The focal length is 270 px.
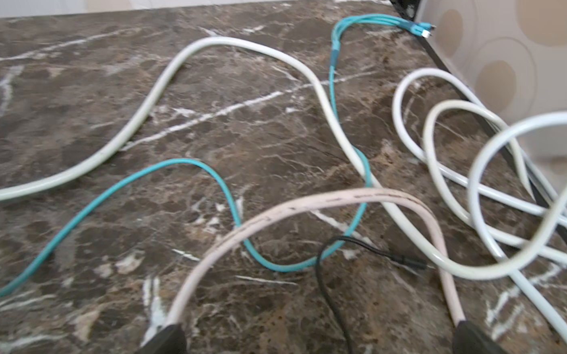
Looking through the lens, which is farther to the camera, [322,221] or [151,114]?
[151,114]

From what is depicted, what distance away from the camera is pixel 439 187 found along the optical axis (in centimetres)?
19.1

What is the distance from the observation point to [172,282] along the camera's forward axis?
18.0cm

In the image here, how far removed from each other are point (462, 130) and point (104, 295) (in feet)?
0.986

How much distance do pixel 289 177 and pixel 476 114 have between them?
0.197 m

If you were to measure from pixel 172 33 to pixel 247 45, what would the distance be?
93mm

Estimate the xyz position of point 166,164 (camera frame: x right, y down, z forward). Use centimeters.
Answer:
(-8.8, -0.9, 22.4)

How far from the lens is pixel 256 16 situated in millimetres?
352

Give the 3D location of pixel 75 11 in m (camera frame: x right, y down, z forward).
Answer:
(-0.269, -0.204, 0.400)

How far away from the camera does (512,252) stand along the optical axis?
0.171 metres

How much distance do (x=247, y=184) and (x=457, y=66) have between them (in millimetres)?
336

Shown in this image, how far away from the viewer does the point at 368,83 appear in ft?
0.905

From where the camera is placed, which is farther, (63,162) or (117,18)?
(117,18)

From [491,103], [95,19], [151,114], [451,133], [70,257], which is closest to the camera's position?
[70,257]

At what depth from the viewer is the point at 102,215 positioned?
0.210 m

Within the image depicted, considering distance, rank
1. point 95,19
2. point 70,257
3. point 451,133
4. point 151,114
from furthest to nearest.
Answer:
point 95,19 > point 151,114 > point 451,133 > point 70,257

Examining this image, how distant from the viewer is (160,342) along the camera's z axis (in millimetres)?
88

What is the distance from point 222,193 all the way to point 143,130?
0.315 ft

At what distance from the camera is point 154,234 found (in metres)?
0.199

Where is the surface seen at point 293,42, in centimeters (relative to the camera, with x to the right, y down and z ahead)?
(1.4, -14.6, 31.9)

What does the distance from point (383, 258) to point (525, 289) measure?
0.302ft

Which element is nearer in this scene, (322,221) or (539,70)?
(322,221)

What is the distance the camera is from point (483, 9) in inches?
11.76
